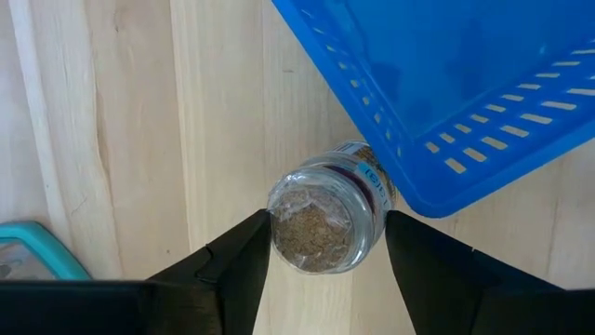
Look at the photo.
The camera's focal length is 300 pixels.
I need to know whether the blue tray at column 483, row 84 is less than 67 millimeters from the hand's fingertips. nope
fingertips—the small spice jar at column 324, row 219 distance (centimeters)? The small spice jar at column 324, row 219 is located 1.7 centimeters from the end effector's fingertips.
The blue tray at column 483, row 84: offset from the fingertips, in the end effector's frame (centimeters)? In the tool frame, the offset from the fingertips to the blue tray at column 483, row 84 is 7.1 centimeters to the right, 4.6 centimeters up and 4.1 centimeters forward.
